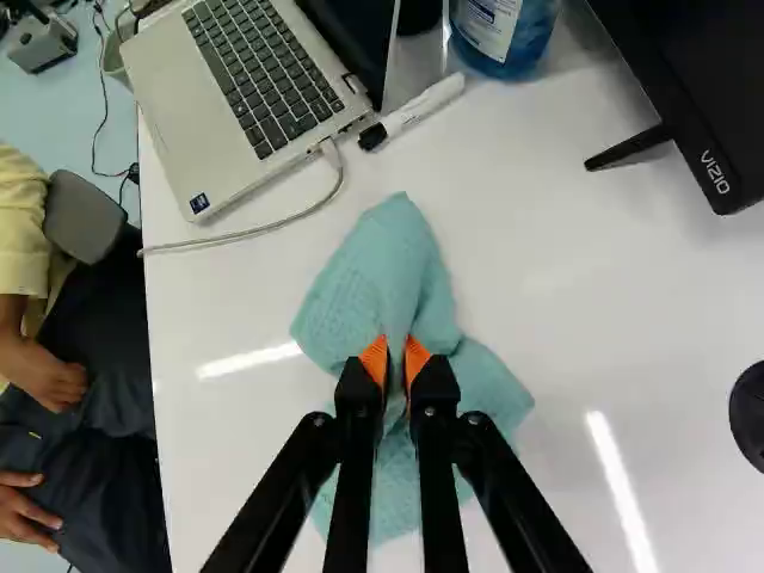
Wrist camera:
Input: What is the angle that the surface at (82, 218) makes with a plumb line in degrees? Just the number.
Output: 89
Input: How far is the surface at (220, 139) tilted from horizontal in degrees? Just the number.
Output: 1
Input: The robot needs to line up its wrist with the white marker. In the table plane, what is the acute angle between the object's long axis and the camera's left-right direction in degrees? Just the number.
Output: 31
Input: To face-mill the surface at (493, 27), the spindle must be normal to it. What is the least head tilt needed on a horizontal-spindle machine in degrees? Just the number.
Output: 1
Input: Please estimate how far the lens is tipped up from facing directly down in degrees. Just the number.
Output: 17
